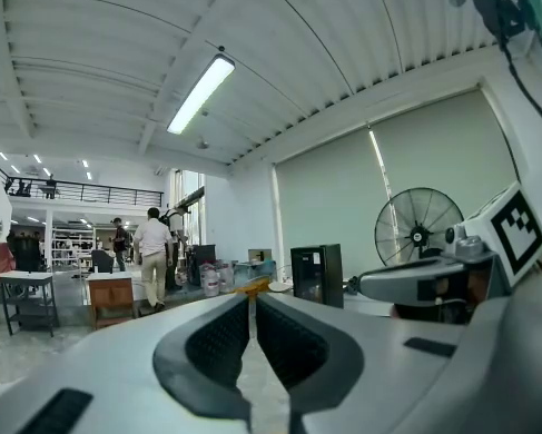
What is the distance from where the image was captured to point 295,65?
57.76 inches

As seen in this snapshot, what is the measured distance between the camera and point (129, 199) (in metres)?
4.472

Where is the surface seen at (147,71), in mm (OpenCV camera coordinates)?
(-1275, -1549, 1131)

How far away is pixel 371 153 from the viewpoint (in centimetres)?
218.0

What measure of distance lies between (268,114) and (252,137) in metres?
0.660

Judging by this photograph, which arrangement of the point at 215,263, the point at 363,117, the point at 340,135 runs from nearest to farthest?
1. the point at 363,117
2. the point at 340,135
3. the point at 215,263

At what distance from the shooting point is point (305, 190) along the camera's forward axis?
287.1 centimetres

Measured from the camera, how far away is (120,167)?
13.532 ft

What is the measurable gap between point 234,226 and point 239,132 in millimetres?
2041

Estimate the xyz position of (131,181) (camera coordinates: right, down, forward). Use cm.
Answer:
(-455.4, -111.8, 438.4)

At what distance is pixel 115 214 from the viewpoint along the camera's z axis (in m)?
4.130

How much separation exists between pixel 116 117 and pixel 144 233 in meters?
1.769

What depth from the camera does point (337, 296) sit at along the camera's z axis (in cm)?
171.0

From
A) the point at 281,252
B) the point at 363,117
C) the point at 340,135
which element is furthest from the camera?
the point at 281,252

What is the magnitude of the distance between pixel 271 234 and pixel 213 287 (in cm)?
150.6

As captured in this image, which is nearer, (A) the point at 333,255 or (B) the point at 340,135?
(A) the point at 333,255

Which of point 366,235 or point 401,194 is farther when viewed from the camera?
point 366,235

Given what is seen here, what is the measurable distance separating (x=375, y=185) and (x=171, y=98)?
293.7 cm

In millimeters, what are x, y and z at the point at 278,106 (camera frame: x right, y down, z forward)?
(143, -1579, 2136)

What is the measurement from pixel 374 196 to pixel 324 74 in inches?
66.95

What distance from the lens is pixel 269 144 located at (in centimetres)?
299.2

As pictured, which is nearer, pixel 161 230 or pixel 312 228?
pixel 161 230

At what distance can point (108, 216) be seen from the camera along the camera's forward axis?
399.8cm
